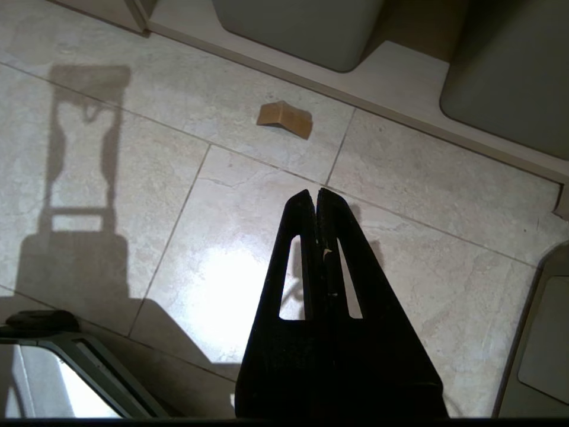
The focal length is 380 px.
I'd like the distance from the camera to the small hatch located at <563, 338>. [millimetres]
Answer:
It's 494 millimetres away.
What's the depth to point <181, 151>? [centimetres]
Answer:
Roughly 61.9 centimetres from the viewpoint.
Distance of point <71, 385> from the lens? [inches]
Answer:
That's 13.5 inches.
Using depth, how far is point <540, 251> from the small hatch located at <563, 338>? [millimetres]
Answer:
It comes to 160 millimetres.
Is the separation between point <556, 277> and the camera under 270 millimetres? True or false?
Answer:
false
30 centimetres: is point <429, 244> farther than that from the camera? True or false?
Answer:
true
